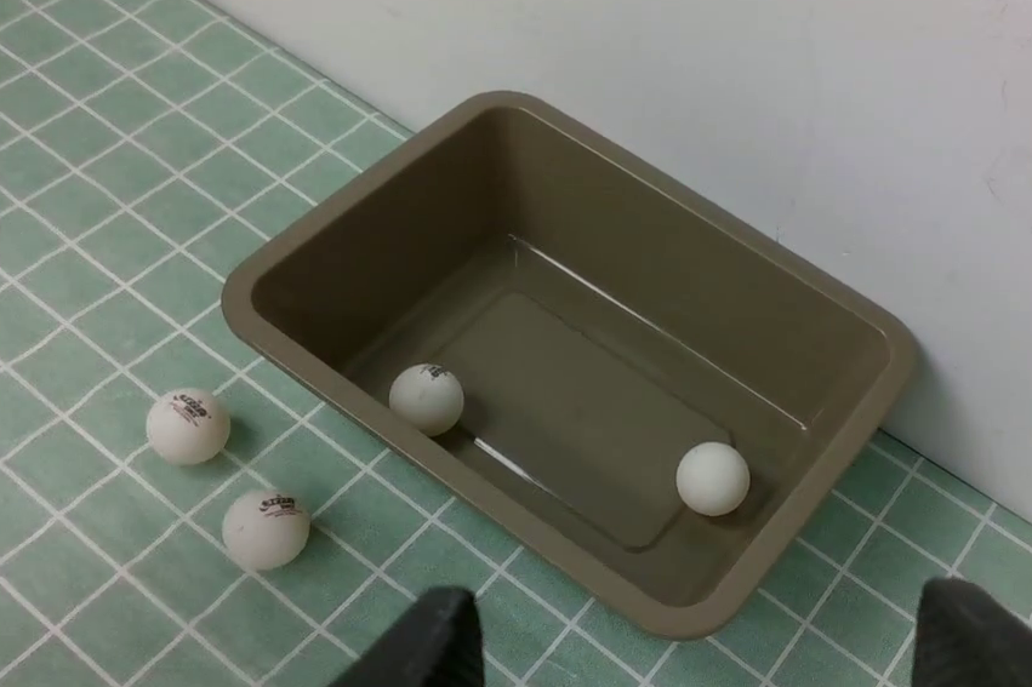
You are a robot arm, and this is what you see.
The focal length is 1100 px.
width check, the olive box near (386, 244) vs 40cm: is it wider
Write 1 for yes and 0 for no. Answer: 0
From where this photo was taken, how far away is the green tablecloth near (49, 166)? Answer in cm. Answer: 69cm
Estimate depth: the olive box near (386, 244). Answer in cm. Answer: 62cm
